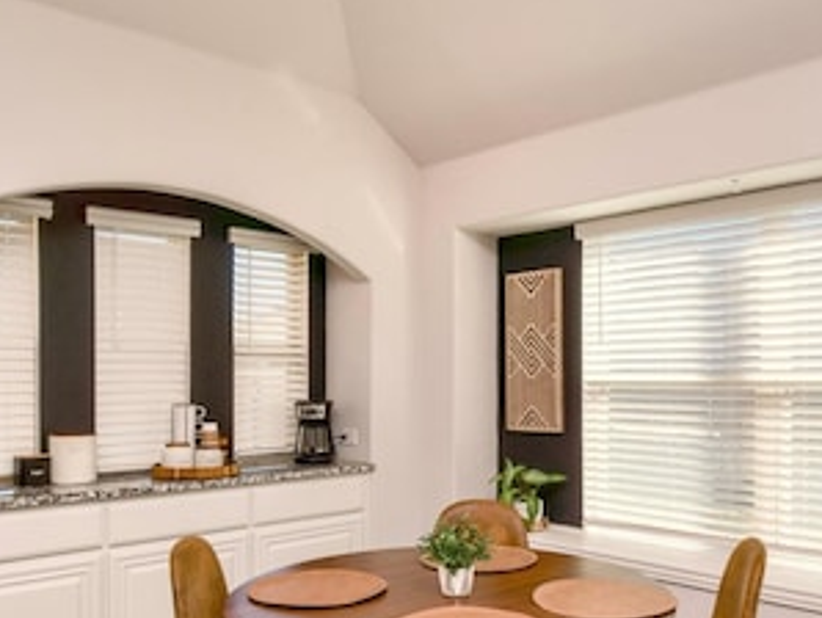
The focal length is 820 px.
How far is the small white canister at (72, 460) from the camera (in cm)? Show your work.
Opposite edges: (72, 434), (72, 487)
Real size ≈ 23.6 cm
Apparent size = 487 - 434 = 53 px
Depth = focal length × real size / apparent size = 820 × 23.6 / 53 = 365.1 cm
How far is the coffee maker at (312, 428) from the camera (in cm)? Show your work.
Opposite edges: (314, 400), (314, 465)
Real size ≈ 35.5 cm
Apparent size = 465 - 400 = 65 px
Depth = focal length × real size / apparent size = 820 × 35.5 / 65 = 447.8 cm
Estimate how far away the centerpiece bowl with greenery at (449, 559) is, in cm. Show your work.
Opposite edges: (453, 519), (453, 599)
Real size ≈ 23.1 cm
Apparent size = 599 - 519 = 80 px
Depth = focal length × real size / apparent size = 820 × 23.1 / 80 = 236.8 cm
